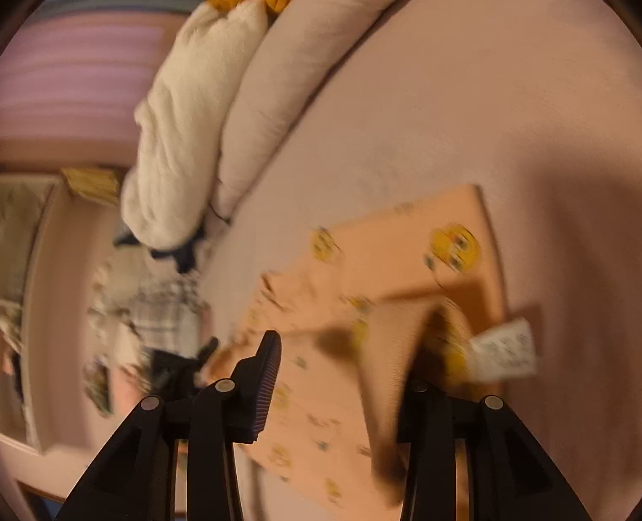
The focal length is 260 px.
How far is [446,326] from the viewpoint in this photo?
8.6cm

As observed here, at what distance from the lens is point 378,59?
0.512 ft

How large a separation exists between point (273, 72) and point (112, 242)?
1.541 m

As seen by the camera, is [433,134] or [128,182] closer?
[433,134]

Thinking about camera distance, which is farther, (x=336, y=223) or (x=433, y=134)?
(x=336, y=223)

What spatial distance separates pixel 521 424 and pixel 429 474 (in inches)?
1.39

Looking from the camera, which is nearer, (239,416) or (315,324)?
(239,416)

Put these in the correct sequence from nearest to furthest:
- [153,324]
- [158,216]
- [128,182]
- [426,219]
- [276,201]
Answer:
[426,219]
[276,201]
[158,216]
[128,182]
[153,324]

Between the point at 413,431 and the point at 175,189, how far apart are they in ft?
1.419

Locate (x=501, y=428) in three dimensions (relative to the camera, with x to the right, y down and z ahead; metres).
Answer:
(0.052, 0.048, 0.049)

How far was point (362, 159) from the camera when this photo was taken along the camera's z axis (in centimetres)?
16.5

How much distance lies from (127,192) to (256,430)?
0.596m

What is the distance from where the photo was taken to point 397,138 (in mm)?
138

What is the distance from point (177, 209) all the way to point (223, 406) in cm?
41.9

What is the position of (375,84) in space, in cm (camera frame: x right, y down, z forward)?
(4.0, -13.2, 15.9)

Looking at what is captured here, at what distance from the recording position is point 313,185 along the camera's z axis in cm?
22.2

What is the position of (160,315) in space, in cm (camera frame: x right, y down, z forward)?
(-59.5, 19.8, 81.4)

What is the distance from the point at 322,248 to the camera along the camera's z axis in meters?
0.187

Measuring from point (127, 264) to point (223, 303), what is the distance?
3.081 feet

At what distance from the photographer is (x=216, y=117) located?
317 millimetres

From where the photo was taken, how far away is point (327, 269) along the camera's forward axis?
17.9 cm

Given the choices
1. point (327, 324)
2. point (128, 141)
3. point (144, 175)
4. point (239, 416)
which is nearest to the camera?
point (239, 416)

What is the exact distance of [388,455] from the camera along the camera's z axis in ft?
0.218
